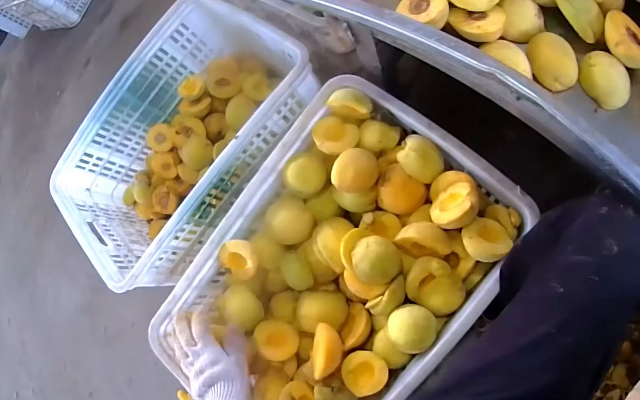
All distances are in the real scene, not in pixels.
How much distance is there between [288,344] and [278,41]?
19.04 inches

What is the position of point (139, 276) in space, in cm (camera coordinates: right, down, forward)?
(-30.6, 12.4, 60.6)

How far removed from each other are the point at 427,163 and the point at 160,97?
0.614 meters

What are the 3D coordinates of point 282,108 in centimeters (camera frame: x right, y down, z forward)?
(-5.9, -15.1, 63.2)

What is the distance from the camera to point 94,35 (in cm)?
120.1

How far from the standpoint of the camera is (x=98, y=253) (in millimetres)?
636

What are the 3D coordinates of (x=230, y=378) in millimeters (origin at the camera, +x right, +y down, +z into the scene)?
(-113, 226, 453)

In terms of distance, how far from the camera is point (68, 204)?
693 millimetres

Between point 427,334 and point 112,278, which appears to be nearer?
point 427,334

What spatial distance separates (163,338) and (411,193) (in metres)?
0.445

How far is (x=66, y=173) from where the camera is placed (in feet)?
2.350

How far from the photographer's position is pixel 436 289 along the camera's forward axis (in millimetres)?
486

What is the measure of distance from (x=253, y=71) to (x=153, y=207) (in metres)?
0.386

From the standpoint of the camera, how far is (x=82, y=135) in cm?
71.1

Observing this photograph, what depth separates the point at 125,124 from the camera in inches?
30.77

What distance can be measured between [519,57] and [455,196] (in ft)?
0.681

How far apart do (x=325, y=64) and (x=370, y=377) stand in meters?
0.608

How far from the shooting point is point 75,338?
915mm

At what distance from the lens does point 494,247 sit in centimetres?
45.9
